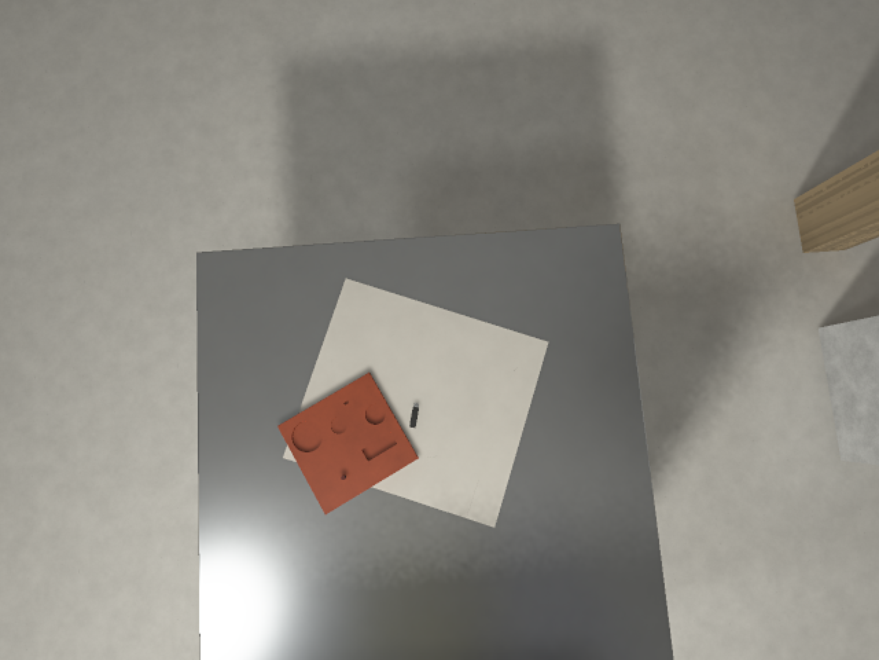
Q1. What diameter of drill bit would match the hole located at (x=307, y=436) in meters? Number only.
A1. 0.050

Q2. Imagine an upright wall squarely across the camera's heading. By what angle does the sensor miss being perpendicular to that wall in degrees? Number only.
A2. 8

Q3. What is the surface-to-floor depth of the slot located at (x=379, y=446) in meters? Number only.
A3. 0.007

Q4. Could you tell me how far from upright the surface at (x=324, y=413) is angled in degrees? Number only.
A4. 89

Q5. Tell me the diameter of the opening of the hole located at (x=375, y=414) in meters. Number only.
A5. 0.033

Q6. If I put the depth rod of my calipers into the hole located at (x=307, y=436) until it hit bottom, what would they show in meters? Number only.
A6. 0.006

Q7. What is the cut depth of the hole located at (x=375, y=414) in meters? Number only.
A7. 0.007

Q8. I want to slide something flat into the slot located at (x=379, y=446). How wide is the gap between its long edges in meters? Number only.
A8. 0.021

